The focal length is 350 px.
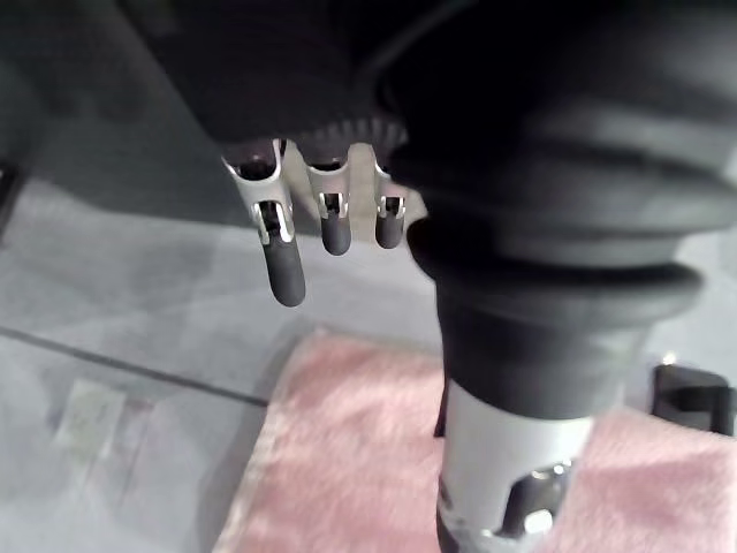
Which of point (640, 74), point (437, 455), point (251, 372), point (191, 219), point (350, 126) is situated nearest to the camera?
point (640, 74)

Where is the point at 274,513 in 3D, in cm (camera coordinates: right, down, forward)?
(-10.0, 22.0, 34.0)

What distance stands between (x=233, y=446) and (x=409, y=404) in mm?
209

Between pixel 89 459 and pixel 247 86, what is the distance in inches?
21.07

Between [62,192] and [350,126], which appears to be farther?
[62,192]

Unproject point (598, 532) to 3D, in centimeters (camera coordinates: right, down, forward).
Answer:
(16.2, 18.0, 25.6)

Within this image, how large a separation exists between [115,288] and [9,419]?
220 millimetres

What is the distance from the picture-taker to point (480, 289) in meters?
0.062

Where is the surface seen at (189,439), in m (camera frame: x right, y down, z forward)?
(-0.215, 0.174, 0.400)

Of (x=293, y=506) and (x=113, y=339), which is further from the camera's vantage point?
(x=113, y=339)

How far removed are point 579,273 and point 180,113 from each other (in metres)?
0.298

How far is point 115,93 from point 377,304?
0.284 meters

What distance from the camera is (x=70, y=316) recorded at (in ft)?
1.553

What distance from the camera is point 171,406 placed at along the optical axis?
0.414 metres

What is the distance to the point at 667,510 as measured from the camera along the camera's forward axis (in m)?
0.249

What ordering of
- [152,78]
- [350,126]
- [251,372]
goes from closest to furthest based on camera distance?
[350,126], [152,78], [251,372]

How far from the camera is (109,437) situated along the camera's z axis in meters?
0.419

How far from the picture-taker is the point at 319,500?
1.032 ft

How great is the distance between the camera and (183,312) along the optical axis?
440 millimetres

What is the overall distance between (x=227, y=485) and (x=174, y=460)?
7.3cm

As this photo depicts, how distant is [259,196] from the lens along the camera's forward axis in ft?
0.383

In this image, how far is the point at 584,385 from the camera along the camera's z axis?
0.065 metres

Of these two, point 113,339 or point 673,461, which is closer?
point 673,461
